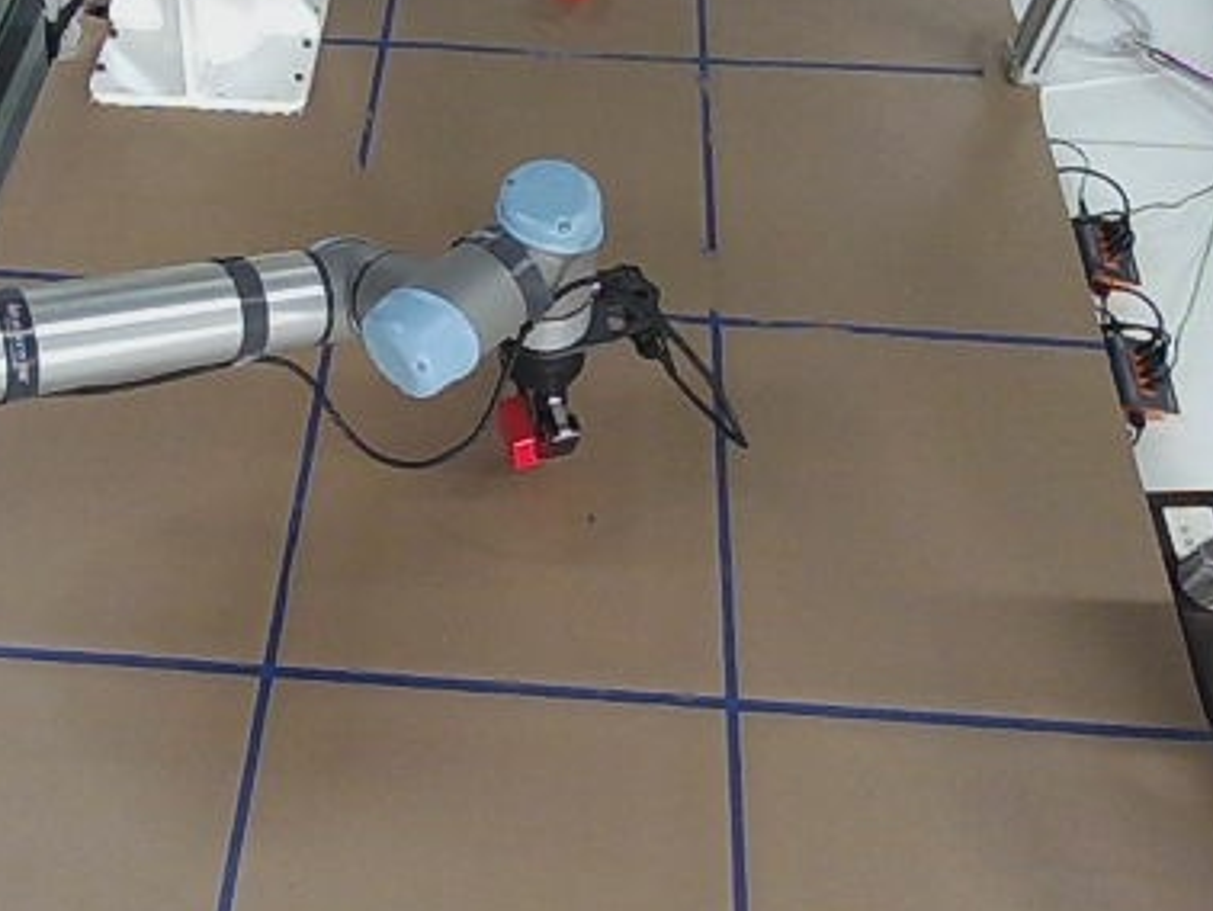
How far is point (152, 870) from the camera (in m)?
0.933
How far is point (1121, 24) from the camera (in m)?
1.657
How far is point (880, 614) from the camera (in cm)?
105.5
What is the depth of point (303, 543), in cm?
109.0
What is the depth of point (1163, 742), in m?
0.985
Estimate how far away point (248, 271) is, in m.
0.866
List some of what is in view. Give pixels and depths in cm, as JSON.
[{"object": "orange connector modules", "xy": [1137, 354], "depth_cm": 128.9}, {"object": "reacher grabber stick", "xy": [1144, 40], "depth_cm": 164.8}]
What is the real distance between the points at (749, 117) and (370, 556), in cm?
70.2
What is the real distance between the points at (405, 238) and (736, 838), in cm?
68.5
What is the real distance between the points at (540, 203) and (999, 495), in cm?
58.2
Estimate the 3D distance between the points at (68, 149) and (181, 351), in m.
0.648
